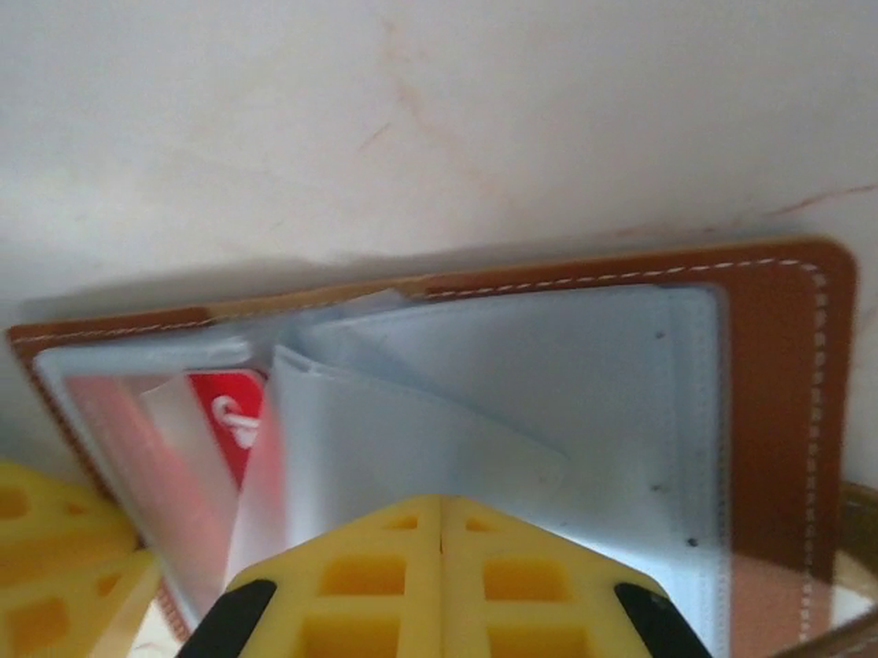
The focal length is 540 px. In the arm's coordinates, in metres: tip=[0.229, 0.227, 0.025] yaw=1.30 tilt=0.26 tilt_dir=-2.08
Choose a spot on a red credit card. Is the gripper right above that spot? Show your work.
Red credit card: at (229, 396)
Spot straight below the gripper: (457, 485)
Gap right in the picture ~ -0.048 m
Gap up in the picture ~ 0.012 m
Picture right, in the arm's axes = (cos(yaw), sin(yaw)) = (cos(1.30), sin(1.30)) = (0.267, 0.964)
Picture up, in the arm's axes = (-sin(yaw), cos(yaw)) = (-0.964, 0.267)
Move = gap right * picture right + gap up * picture up = -0.048 * (0.267, 0.964) + 0.012 * (-0.964, 0.267) = (-0.024, -0.043) m
Goal = tip + move = (0.229, 0.227) + (-0.024, -0.043) = (0.205, 0.184) m
Length of the move = sqrt((-0.024)**2 + (-0.043)**2) = 0.049 m
Lined up (within 0.02 m)? 0.049 >= 0.02, so no
